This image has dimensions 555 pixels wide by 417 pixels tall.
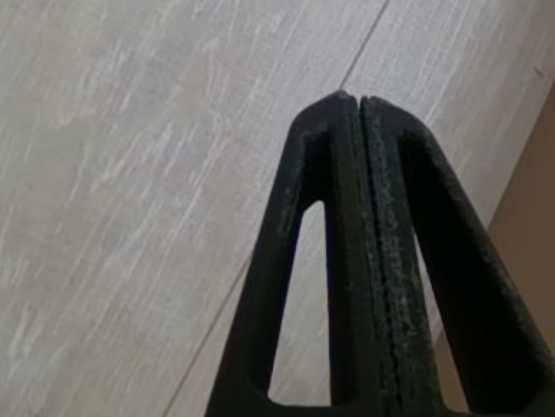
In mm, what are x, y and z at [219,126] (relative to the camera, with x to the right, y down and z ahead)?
(-30, -42, 472)

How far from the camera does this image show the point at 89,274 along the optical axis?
0.477 meters

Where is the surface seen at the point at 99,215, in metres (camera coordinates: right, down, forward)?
(-0.091, 0.003, 0.472)

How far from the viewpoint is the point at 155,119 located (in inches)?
18.36

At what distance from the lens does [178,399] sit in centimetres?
49.9

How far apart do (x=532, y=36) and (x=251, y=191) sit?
172 mm

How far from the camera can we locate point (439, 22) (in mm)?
481

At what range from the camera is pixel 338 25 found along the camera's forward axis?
18.57 inches

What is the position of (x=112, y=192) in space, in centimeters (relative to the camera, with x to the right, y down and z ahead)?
(-8.4, -0.8, 47.0)

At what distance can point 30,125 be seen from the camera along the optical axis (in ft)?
1.498

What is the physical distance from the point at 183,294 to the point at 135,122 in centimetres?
9.4

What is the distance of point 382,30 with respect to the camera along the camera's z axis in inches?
18.75

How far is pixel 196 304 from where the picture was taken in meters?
0.491

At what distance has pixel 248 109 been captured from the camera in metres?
0.473

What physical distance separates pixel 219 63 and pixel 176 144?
0.151ft
